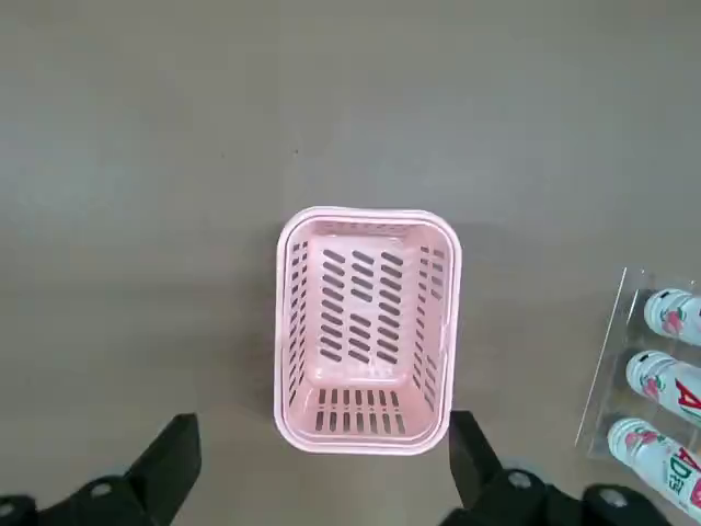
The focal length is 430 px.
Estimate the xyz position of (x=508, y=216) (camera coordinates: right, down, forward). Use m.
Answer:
(0.225, -0.070, 0.609)

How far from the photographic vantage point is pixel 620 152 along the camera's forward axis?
1.976 ft

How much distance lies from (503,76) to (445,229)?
28.5cm

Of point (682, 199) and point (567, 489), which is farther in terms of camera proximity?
point (567, 489)

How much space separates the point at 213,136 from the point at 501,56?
416 mm

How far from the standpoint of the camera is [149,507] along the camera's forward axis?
109mm

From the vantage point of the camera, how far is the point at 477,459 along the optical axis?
0.106 meters

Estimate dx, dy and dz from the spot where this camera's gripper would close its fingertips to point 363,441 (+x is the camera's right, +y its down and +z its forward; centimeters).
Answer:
(2.1, 14.8, 33.0)

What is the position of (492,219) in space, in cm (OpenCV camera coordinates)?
(20.2, -6.5, 60.9)

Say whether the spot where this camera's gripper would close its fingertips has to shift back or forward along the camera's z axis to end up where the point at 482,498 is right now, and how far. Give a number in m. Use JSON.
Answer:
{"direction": "back", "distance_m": 0.064}

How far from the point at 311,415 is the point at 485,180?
15.72 inches

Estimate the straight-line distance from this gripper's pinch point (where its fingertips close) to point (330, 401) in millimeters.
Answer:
439

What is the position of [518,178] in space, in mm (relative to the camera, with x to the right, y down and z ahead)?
(238, -124, 604)

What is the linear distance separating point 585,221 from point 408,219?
320mm

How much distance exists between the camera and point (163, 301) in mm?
612

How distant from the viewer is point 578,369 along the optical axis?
24.98 inches

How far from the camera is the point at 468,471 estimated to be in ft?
0.366

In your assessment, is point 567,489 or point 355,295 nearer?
point 355,295

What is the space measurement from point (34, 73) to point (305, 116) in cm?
37.2

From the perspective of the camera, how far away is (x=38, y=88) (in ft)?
1.893

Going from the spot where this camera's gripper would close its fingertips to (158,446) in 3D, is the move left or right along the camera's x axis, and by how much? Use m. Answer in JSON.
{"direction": "left", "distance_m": 0.046}

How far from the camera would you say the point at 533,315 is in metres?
0.625

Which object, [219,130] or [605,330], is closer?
[219,130]

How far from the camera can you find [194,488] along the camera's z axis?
25.28 inches

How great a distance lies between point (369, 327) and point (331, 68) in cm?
36.8
